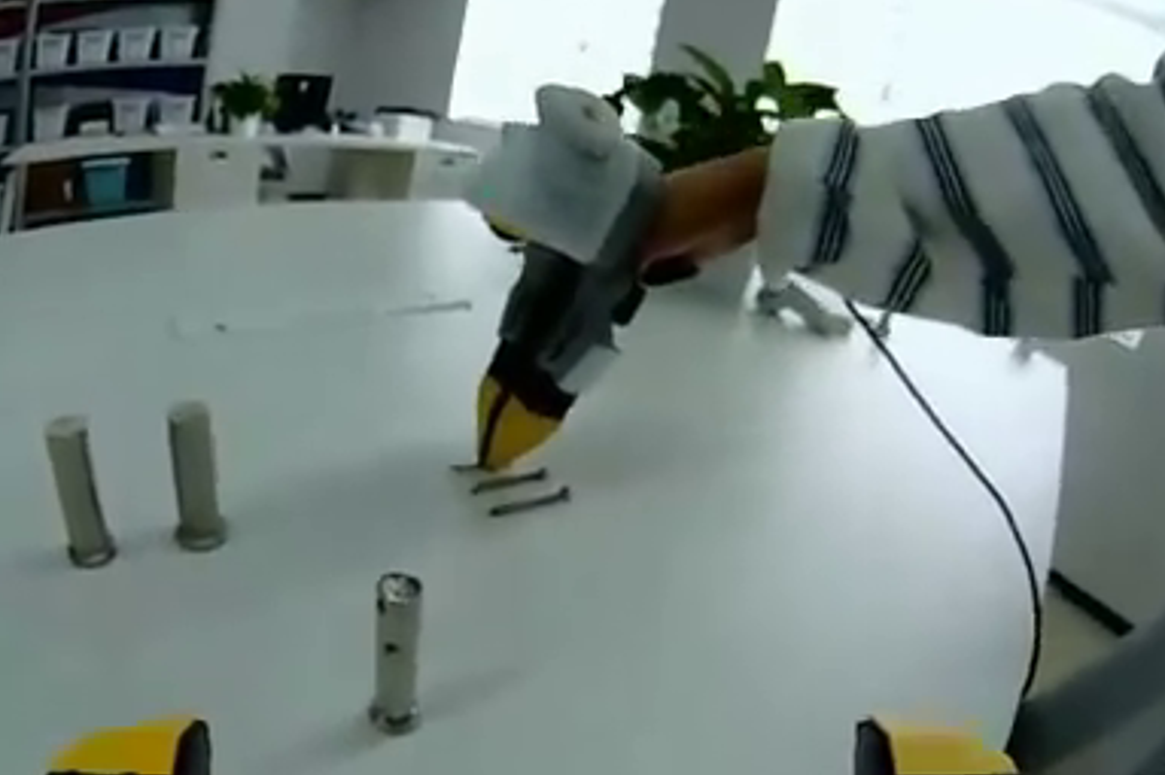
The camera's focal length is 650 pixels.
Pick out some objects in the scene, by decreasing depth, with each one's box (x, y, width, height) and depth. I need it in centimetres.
- white storage bin: [113, 94, 39, 43]; 369.5 cm
- white storage bin: [158, 24, 43, 37]; 366.4 cm
- white storage bin: [119, 27, 39, 34]; 343.9 cm
- white storage bin: [76, 27, 37, 40]; 323.1 cm
- green potted plant: [210, 73, 67, 64]; 269.9 cm
- metal cylinder: [167, 401, 58, 149]; 23.8 cm
- metal cylinder: [46, 416, 70, 152]; 21.1 cm
- metal cylinder: [368, 571, 55, 164]; 20.0 cm

